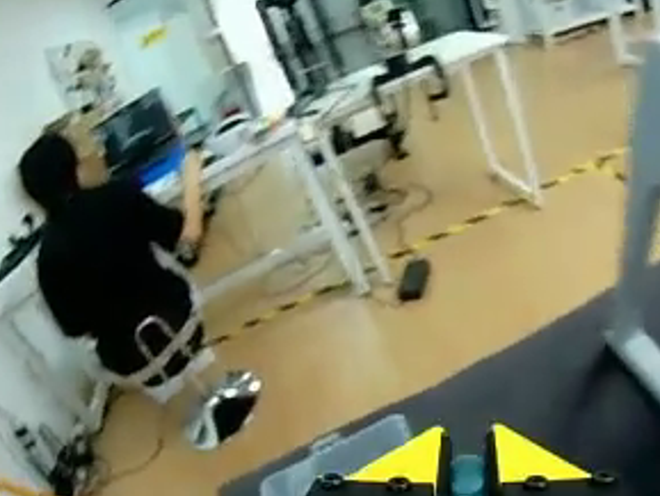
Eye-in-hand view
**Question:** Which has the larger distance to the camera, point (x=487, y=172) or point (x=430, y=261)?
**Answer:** Point (x=487, y=172)

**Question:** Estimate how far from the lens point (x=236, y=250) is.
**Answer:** Around 295 centimetres

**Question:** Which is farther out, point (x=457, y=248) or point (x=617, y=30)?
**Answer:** Point (x=617, y=30)

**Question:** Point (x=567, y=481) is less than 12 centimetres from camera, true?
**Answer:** Yes

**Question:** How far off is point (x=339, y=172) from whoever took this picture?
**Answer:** Around 172 centimetres

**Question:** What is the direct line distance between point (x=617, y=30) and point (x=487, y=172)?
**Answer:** Around 170 centimetres

